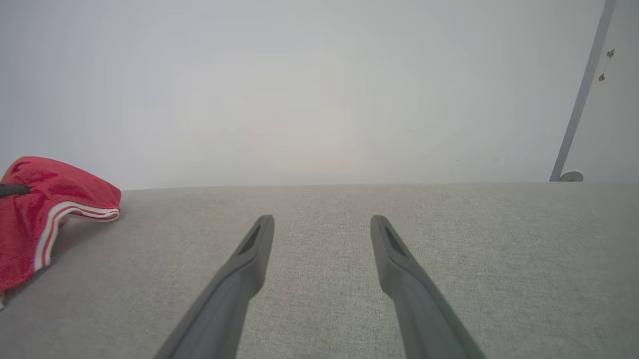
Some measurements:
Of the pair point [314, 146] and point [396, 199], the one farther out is point [314, 146].
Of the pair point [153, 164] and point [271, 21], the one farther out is point [153, 164].
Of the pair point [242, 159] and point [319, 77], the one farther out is point [242, 159].
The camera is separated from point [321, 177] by 0.545 m.
